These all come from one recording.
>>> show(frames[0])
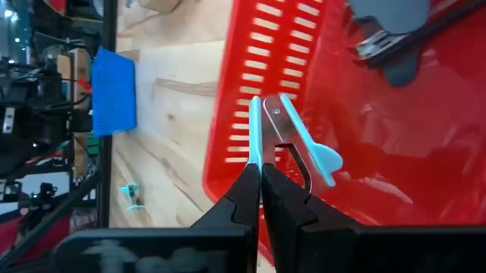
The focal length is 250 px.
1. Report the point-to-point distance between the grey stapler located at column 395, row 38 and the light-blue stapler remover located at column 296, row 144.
approx. 3 in
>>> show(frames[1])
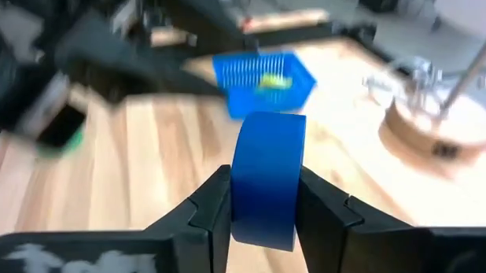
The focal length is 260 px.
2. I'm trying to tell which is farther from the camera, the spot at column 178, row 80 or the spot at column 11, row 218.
the spot at column 11, row 218
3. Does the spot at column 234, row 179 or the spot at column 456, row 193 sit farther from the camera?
the spot at column 456, row 193
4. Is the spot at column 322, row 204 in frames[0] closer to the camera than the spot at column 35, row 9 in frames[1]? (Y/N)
Y
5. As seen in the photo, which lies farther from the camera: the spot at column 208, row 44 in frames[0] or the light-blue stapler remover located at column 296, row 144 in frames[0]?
the spot at column 208, row 44 in frames[0]
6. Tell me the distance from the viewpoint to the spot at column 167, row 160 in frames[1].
approx. 14 in
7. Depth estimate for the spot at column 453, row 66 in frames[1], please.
approx. 85 in
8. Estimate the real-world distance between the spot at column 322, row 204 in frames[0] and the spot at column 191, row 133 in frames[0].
approx. 9 in
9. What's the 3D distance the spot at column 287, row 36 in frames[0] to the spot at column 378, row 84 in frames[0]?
approx. 2 in
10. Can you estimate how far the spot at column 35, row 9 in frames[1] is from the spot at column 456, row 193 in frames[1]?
approx. 18 in
